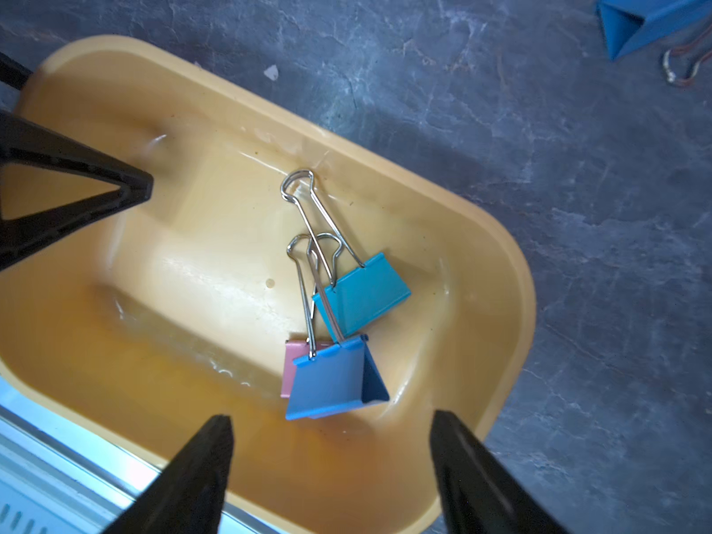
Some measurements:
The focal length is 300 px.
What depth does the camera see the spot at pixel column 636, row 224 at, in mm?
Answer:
I'd say 199 mm.
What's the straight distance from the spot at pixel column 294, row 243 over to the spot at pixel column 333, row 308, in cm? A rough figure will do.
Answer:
approx 5 cm
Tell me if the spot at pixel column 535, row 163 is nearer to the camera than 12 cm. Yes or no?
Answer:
no
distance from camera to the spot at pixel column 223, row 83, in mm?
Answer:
It's 120 mm away.
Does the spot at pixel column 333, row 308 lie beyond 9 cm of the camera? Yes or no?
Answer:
yes
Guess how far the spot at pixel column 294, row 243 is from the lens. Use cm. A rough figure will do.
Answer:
Approximately 19 cm.
